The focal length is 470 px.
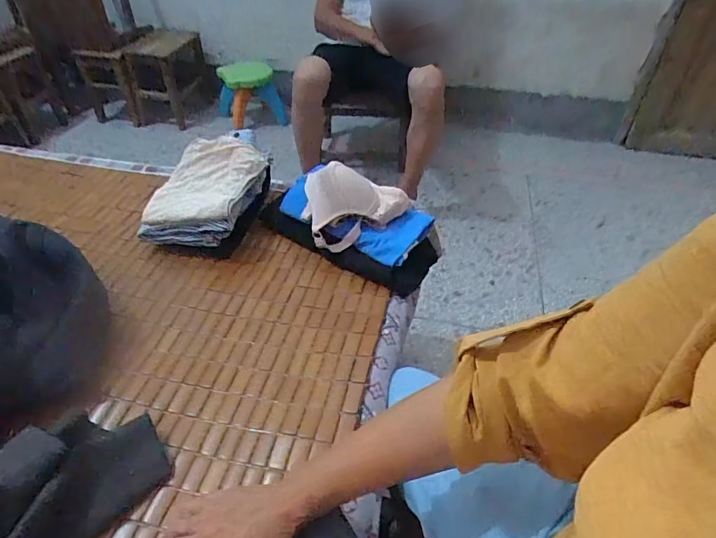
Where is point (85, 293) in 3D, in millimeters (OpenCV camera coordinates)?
(-383, 34, 658)

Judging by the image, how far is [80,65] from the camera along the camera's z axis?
1.995m

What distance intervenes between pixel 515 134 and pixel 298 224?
5.586 ft

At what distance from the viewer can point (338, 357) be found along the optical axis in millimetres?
624

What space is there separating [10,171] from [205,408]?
0.746 m

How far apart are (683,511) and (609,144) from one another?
2434 mm

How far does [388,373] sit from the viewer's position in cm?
61.0

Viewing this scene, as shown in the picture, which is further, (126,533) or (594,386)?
(126,533)

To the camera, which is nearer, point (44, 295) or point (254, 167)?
point (44, 295)

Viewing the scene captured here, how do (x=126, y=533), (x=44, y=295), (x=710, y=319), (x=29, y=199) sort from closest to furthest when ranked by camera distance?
(x=710, y=319) < (x=126, y=533) < (x=44, y=295) < (x=29, y=199)

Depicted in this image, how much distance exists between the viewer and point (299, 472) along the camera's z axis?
0.438m

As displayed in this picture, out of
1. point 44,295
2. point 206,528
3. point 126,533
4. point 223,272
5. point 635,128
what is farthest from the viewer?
point 635,128

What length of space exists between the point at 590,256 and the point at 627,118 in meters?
1.108

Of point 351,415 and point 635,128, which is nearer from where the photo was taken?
point 351,415

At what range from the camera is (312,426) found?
55.1 centimetres

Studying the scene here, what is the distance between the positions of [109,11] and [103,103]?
0.410 m

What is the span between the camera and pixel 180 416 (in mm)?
575

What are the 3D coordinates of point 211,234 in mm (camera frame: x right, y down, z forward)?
(-241, -56, 772)

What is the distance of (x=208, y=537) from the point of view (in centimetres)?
41.3

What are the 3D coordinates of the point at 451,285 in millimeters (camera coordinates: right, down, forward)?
(281, 51, 1412)

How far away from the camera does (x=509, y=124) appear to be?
214.7 cm

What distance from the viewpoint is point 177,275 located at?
2.506ft

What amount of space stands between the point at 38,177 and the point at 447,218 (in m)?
1.219
